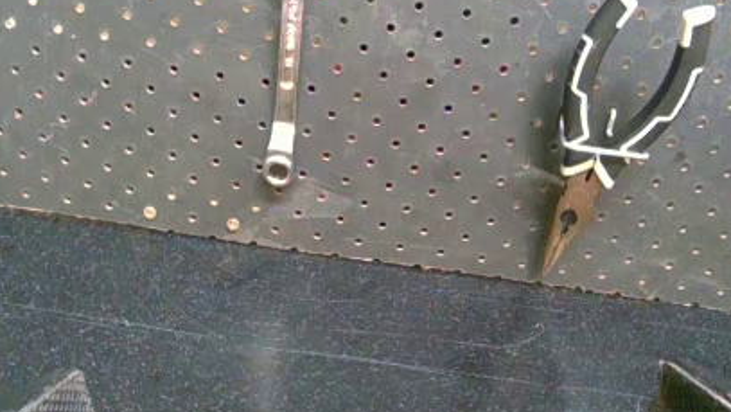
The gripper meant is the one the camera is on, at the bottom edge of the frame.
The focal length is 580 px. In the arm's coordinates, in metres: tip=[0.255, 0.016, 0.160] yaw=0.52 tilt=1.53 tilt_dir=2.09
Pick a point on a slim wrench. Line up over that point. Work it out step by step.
Slim wrench: pixel (286, 26)
Spot straight below the gripper: below the image
Gap right in the image ~ -0.055 m
Gap up in the image ~ 0.240 m
Image right, in the arm's axes = (cos(yaw), sin(yaw)) = (cos(0.52), sin(0.52)) = (0.868, 0.497)
Image up, in the arm's axes = (-sin(yaw), cos(yaw)) = (-0.497, 0.868)
Move = gap right * image right + gap up * image up = -0.055 * (0.868, 0.497) + 0.240 * (-0.497, 0.868) = (-0.167, 0.181) m
Target = tip + move = (0.255, 0.016) + (-0.167, 0.181) = (0.088, 0.197) m
Length of the move = sqrt((-0.167)**2 + 0.181**2) = 0.246 m
Lined up before moving (within 0.02 m)? 0.246 >= 0.02, so no
